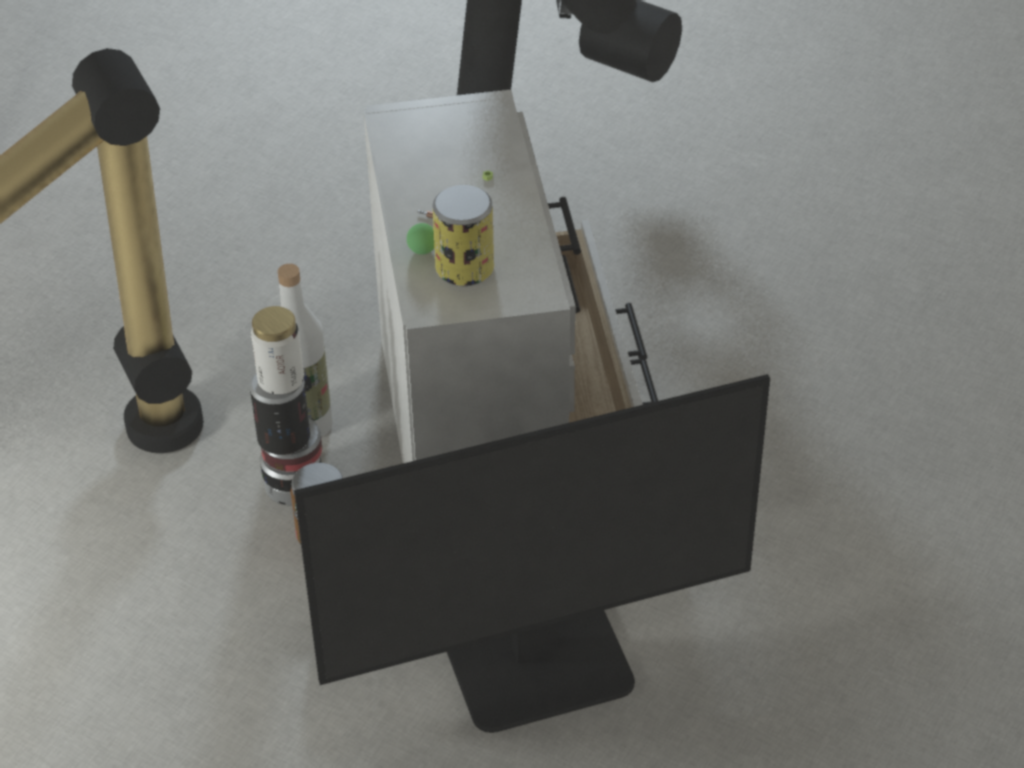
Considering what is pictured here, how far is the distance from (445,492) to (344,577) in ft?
0.550

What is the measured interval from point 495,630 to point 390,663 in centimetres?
14.0

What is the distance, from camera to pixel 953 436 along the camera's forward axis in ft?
10.074

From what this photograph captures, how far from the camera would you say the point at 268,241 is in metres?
3.391

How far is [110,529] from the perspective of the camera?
9.735 feet

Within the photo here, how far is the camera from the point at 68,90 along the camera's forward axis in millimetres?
3676

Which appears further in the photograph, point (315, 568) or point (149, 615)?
point (149, 615)

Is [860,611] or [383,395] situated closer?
[860,611]

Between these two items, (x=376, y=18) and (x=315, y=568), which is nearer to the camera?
(x=315, y=568)

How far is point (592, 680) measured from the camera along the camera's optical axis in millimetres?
2760

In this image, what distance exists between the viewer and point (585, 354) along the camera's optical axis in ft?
9.910

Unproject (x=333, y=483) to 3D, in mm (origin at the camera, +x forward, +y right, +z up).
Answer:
(2421, -204, -113)

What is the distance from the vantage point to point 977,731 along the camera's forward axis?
106.60 inches

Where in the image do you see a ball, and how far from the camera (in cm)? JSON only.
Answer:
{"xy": [421, 238], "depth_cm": 267.5}

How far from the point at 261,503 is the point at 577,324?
0.520m

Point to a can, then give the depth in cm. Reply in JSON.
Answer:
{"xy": [280, 419], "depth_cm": 286.3}

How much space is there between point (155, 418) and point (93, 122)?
1.808ft

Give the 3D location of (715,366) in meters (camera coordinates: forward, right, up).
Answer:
(3.178, 0.305, 0.026)

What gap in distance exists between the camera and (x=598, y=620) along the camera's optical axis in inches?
111.40
